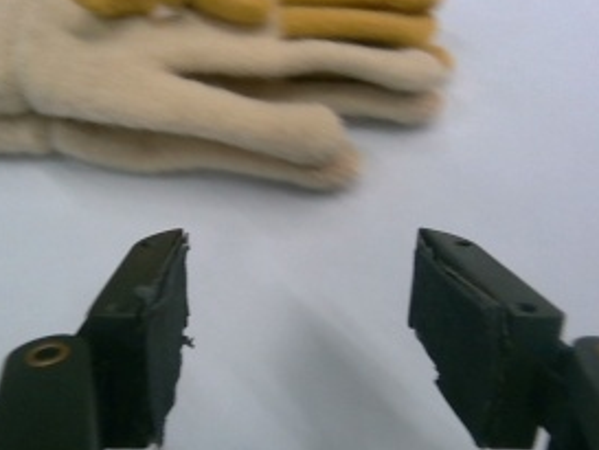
The surface at (437,286) sits 89 millimeters from the camera.
The range from the camera to the surface at (165,80) is 153 millimeters.
Seen from the camera, of the surface at (518,5) and the surface at (437,73) the further one is the surface at (518,5).
